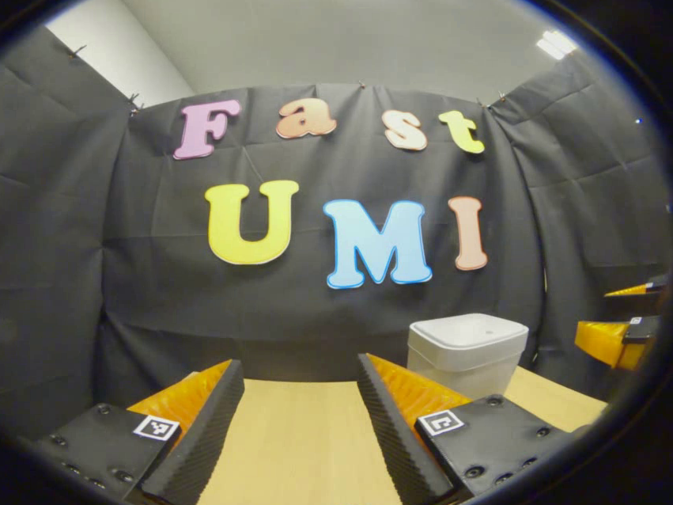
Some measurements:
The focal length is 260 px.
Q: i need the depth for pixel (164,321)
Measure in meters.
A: 0.807 m
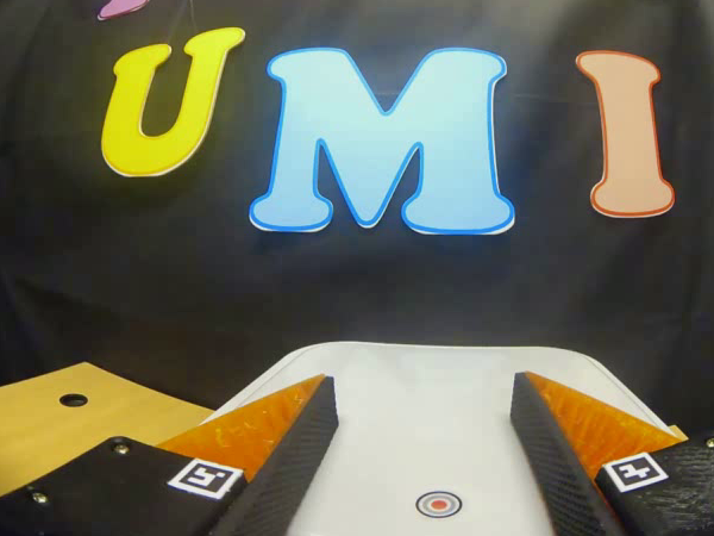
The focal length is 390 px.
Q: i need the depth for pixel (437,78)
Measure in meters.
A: 0.440 m
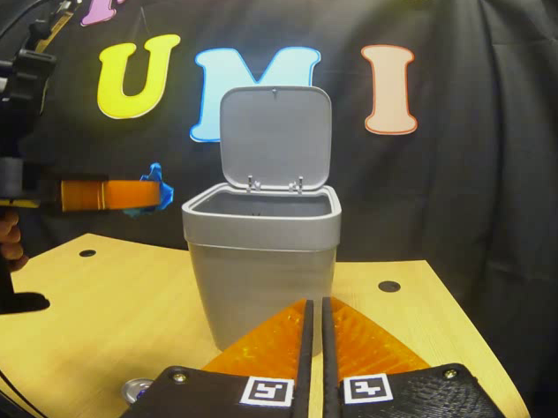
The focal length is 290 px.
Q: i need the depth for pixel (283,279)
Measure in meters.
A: 0.340 m
